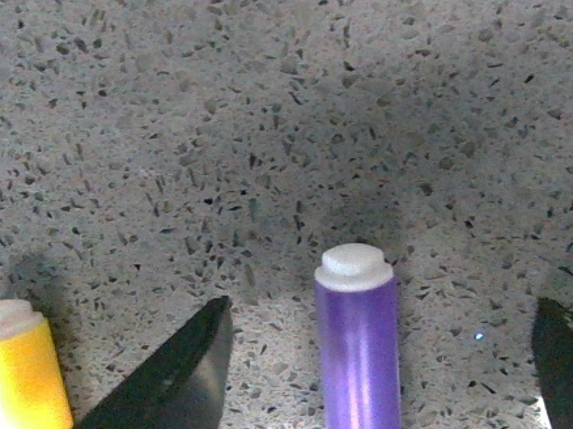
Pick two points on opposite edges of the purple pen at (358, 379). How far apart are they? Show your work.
Actual size ≈ 1.5 cm
Edge pixels: (322, 382), (399, 377)
Apparent size = √((399 − 322)² + (382 − 377)²) = 77 px
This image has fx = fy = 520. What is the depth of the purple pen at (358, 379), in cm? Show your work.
Depth = focal length × actual size ÷ apparent size = 520 × 1.5 ÷ 77 = 10.1 cm
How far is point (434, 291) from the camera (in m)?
0.104
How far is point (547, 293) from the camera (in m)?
0.101
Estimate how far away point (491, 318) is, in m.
0.104
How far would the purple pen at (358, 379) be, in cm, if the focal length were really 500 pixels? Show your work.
Depth = focal length × actual size ÷ apparent size = 500 × 1.5 ÷ 77 = 9.7 cm
